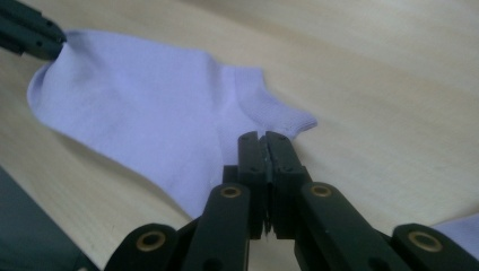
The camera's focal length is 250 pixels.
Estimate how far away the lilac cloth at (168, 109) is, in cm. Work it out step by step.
True size ≈ 8.9 cm
Edge pixels: (131, 169), (204, 52)
Size in the image = √((204 − 131)² + (169 − 52)²) = 138 px
Distance = focal length × true size / size in the image = 250 × 8.9 / 138 = 16.1 cm
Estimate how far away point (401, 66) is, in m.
0.143
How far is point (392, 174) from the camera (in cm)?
12.5
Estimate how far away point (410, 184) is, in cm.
12.2
